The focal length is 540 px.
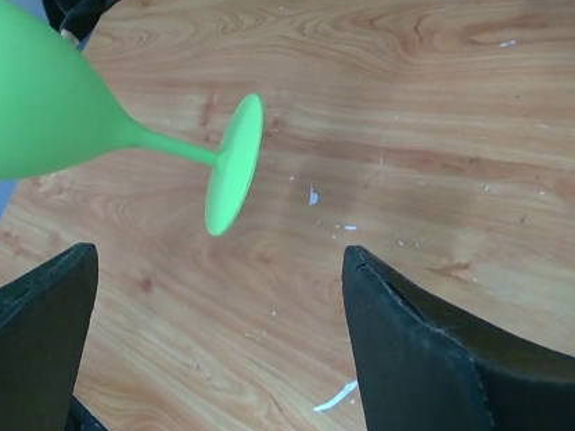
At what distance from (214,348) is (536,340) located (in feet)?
0.696

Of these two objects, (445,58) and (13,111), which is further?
(445,58)

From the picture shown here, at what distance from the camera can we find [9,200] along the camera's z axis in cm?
68.5

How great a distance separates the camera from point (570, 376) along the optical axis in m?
0.066

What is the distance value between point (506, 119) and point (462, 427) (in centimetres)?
28.6

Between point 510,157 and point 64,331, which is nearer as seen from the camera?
point 64,331

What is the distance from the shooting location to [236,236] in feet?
1.379

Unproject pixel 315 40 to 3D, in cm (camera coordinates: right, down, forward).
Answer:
(2.3, -14.6, 44.9)

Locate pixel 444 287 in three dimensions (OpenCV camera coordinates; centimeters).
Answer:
(8.7, 4.0, 31.2)

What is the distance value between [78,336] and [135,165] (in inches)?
16.92

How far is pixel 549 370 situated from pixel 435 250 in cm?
25.8

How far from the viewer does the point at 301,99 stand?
43.3 cm

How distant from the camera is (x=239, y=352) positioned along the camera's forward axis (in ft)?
1.241

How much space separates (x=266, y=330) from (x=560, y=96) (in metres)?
0.230

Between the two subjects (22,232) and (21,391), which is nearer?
(21,391)

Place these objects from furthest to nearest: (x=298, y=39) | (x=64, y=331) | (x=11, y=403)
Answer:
1. (x=298, y=39)
2. (x=64, y=331)
3. (x=11, y=403)

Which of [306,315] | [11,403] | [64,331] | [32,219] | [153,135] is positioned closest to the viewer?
[11,403]

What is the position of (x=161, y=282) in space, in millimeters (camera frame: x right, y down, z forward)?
(-107, 56, 451)

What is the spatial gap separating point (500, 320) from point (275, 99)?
253mm

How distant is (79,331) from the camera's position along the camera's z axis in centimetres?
13.1

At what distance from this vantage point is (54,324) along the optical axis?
0.112m

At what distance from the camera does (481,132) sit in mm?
333

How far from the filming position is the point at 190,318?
0.416 m
